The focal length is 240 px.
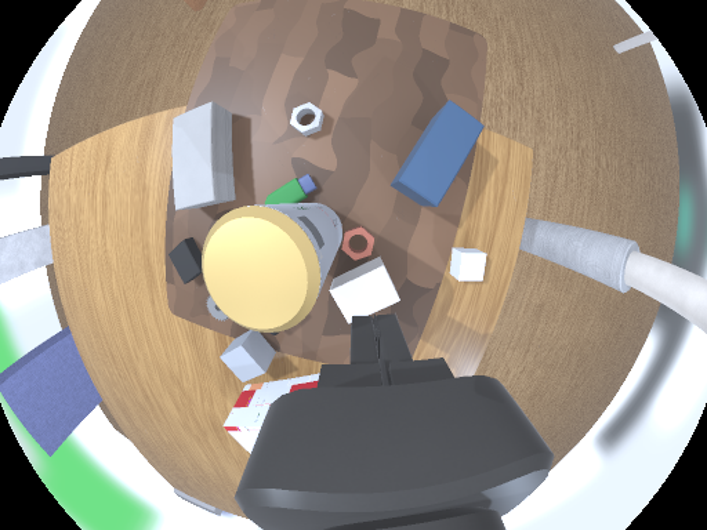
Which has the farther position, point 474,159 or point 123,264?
point 123,264

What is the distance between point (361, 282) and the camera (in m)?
0.190

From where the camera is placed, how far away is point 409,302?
229 millimetres

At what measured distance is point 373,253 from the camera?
0.711 ft

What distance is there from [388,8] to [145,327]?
52.7 centimetres

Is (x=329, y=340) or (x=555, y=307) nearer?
(x=329, y=340)

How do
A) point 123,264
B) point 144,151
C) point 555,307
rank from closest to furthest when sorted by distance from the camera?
point 144,151, point 123,264, point 555,307

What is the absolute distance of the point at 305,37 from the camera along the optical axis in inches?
6.23

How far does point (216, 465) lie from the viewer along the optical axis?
363 millimetres

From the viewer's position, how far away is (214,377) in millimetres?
268

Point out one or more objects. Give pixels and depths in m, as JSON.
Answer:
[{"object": "plug", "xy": [292, 191], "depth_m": 0.192}, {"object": "nut", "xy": [358, 254], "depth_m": 0.203}, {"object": "block", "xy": [363, 290], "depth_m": 0.192}, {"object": "can", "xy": [269, 262], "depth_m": 0.082}]

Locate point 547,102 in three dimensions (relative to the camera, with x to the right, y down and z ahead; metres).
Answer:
(1.188, -0.994, 0.845)

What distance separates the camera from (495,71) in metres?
0.829

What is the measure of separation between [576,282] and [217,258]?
194.8 cm

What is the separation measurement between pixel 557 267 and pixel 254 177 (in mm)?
1672

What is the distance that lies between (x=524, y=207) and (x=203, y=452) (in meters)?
0.738

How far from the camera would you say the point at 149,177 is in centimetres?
19.7

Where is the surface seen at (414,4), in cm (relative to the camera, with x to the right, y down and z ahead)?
(35.6, -150.6, 72.5)
